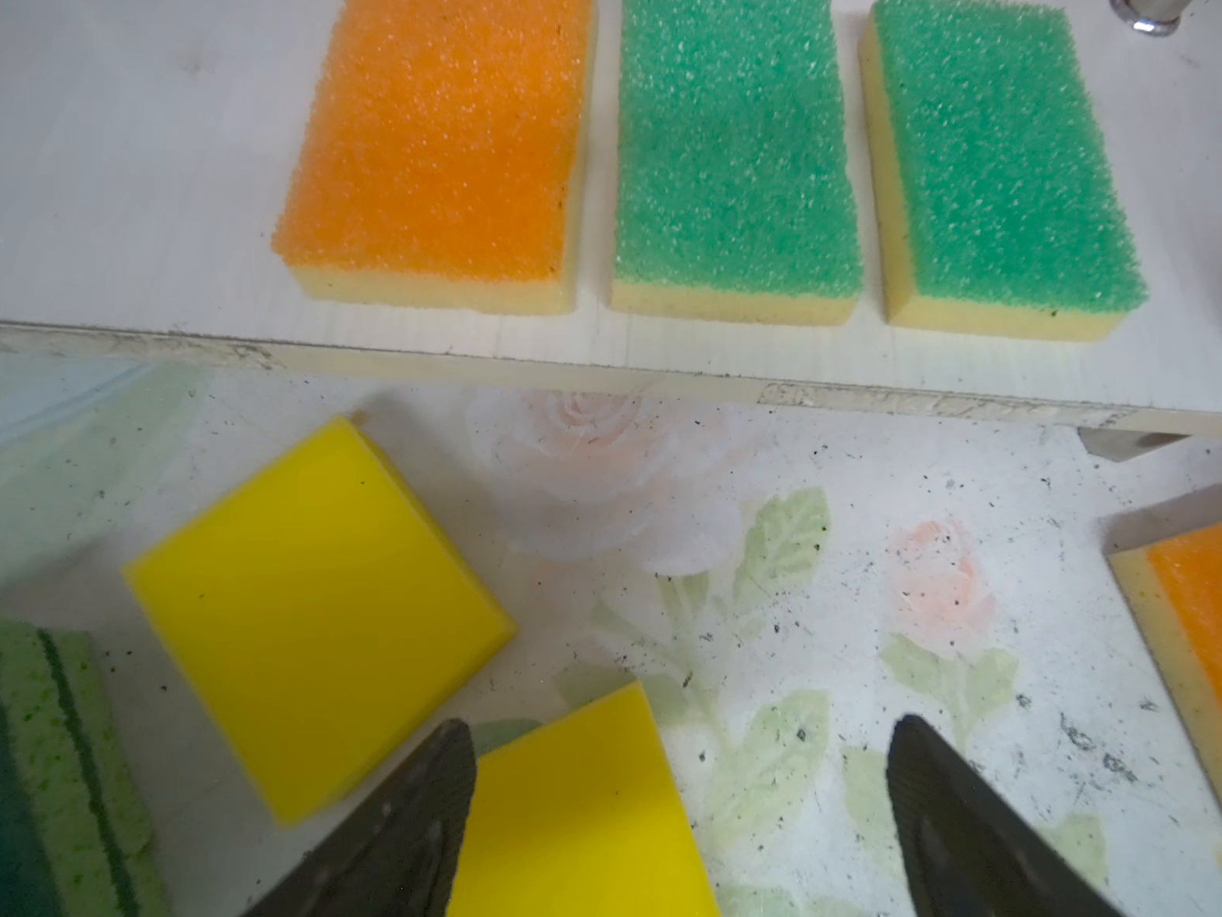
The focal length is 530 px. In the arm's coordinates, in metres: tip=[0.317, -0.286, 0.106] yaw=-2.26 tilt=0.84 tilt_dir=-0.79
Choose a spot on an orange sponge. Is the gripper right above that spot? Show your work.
Orange sponge: at (435, 200)
Where the gripper would land: (654, 723)
Offset right in the picture: about -0.062 m
Offset up in the picture: about 0.119 m
Picture right, in the arm's axes = (cos(yaw), sin(yaw)) = (cos(-2.26), sin(-2.26)) = (-0.636, -0.772)
Picture up, in the arm's axes = (-sin(yaw), cos(yaw)) = (0.772, -0.636)
Move = offset right * picture right + offset up * picture up = -0.062 * (-0.636, -0.772) + 0.119 * (0.772, -0.636) = (0.131, -0.028) m
Goal = tip + move = (0.317, -0.286) + (0.131, -0.028) = (0.448, -0.314) m
Length of the move = sqrt(0.131^2 + (-0.028)^2) = 0.134 m
Lined up (within 0.02 m)? 0.134 >= 0.02, so no
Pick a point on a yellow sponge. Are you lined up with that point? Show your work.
Yellow sponge: at (325, 619)
Where the gripper would land: (654, 723)
Offset right in the picture: about -0.094 m
Offset up in the picture: about 0.028 m
Picture right, in the arm's axes = (cos(yaw), sin(yaw)) = (cos(-2.26), sin(-2.26)) = (-0.636, -0.772)
Picture up, in the arm's axes = (-sin(yaw), cos(yaw)) = (0.772, -0.636)
Move = offset right * picture right + offset up * picture up = -0.094 * (-0.636, -0.772) + 0.028 * (0.772, -0.636) = (0.081, 0.055) m
Goal = tip + move = (0.317, -0.286) + (0.081, 0.055) = (0.398, -0.231) m
Length of the move = sqrt(0.081^2 + 0.055^2) = 0.098 m
Lined up (within 0.02 m)? 0.098 >= 0.02, so no
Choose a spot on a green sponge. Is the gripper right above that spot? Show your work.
Green sponge: at (1008, 248)
Where the gripper would land: (654, 723)
Offset right in the picture: about 0.094 m
Offset up in the picture: about 0.117 m
Picture right, in the arm's axes = (cos(yaw), sin(yaw)) = (cos(-2.26), sin(-2.26)) = (-0.636, -0.772)
Picture up, in the arm's axes = (-sin(yaw), cos(yaw)) = (0.772, -0.636)
Move = offset right * picture right + offset up * picture up = 0.094 * (-0.636, -0.772) + 0.117 * (0.772, -0.636) = (0.031, -0.147) m
Goal = tip + move = (0.317, -0.286) + (0.031, -0.147) = (0.348, -0.433) m
Length of the move = sqrt(0.031^2 + (-0.147)^2) = 0.150 m
Lined up (within 0.02 m)? 0.150 >= 0.02, so no
